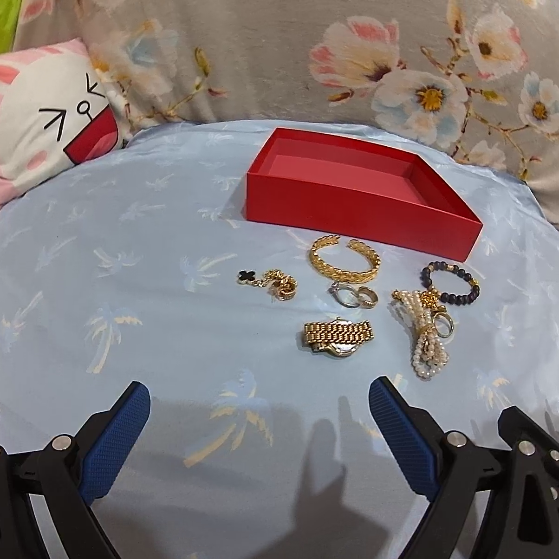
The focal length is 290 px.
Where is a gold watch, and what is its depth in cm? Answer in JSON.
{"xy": [338, 338], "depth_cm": 16.0}
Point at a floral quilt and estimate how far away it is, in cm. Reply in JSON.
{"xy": [349, 62], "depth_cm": 39.2}
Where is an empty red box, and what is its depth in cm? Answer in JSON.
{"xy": [354, 202], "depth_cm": 22.8}
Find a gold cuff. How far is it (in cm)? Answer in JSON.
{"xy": [344, 265], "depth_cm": 22.6}
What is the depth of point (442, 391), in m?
0.143
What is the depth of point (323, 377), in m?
0.151
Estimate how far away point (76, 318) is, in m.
0.169
